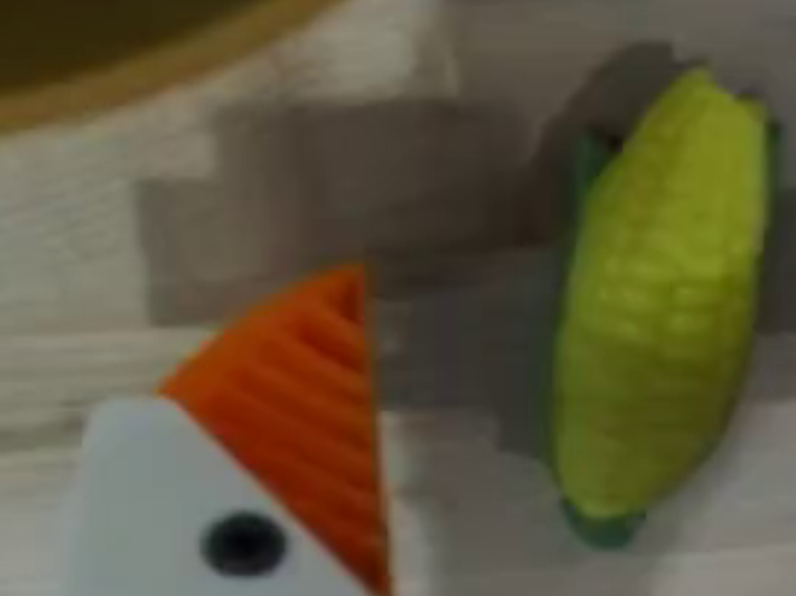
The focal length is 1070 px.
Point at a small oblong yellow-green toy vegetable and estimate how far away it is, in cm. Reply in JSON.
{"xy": [659, 300], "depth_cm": 16.9}
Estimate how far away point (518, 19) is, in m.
0.176
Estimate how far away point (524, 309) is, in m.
0.203
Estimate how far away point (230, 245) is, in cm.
19.4
